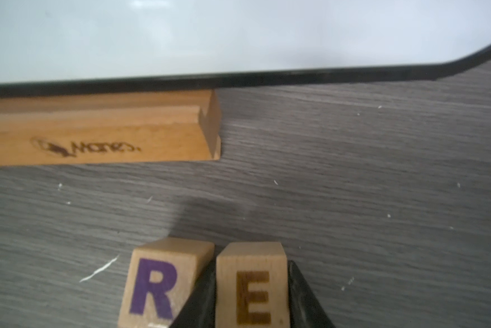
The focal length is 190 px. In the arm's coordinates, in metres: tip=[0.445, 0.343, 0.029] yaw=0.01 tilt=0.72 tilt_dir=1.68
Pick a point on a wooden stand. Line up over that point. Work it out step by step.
Wooden stand: pixel (144, 126)
Where the gripper would land: (263, 268)
Error right in the image ≈ -0.036 m
Error up in the image ≈ 0.050 m
Image right, in the arm's axes = (cos(yaw), sin(yaw)) = (cos(0.01), sin(0.01)) = (1.000, 0.010)
Image up, in the arm's axes = (-sin(yaw), cos(yaw)) = (-0.010, 1.000)
Move = error right × image right + error up × image up = -0.036 × (1.000, 0.010) + 0.050 × (-0.010, 1.000) = (-0.036, 0.050) m
Target = tip + move = (0.445, 0.343) + (-0.036, 0.050) = (0.409, 0.393) m
Distance to move = √((-0.036)² + 0.050²) = 0.062 m
Lined up to begin with (within 0.02 m)? 0.062 ≥ 0.02, so no
